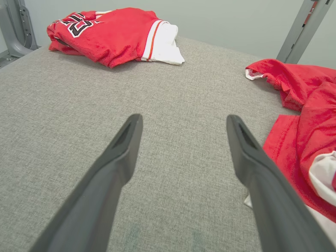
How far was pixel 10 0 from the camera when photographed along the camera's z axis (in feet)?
2.32

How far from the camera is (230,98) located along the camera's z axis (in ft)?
0.91

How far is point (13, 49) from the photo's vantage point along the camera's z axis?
79.5 cm

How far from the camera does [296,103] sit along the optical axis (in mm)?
267

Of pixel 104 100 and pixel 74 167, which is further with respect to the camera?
pixel 104 100

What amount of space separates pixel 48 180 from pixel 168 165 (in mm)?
103

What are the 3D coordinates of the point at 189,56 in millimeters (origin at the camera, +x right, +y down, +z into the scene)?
(37, -123, 358)

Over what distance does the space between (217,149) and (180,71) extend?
149 mm

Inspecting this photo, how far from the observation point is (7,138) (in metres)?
0.20

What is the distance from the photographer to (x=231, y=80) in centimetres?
31.4

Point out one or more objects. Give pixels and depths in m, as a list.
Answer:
- garment (332, 108): 0.215 m

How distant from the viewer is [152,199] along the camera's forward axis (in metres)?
0.18

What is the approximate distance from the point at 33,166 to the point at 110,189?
0.15 metres

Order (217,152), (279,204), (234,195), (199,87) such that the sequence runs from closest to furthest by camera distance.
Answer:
(279,204) < (234,195) < (217,152) < (199,87)

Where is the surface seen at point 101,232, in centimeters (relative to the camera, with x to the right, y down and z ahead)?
(-2.0, 3.3, 6.7)

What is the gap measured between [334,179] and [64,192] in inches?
8.99

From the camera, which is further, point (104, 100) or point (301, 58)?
point (301, 58)

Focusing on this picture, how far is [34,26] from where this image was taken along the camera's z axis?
0.83 metres
